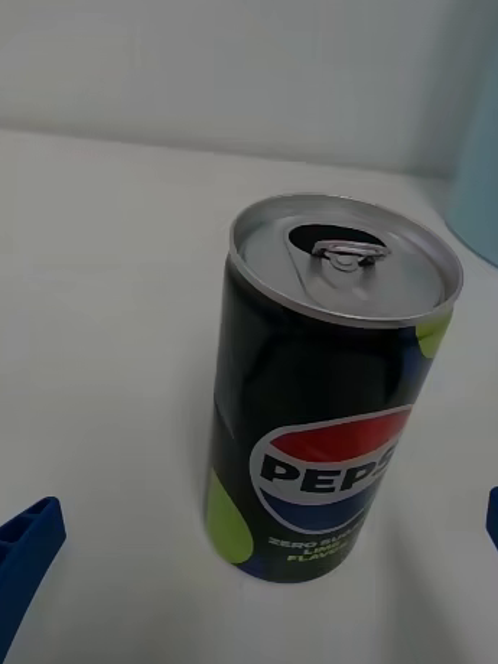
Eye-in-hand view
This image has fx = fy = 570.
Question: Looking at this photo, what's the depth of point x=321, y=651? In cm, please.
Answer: 15.1 cm.

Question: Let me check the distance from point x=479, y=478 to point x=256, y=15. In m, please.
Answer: 0.321 m.

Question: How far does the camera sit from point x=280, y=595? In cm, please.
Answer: 16.4 cm.

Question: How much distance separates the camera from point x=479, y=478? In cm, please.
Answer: 20.6 cm.

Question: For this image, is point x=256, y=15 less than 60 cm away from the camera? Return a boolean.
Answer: True

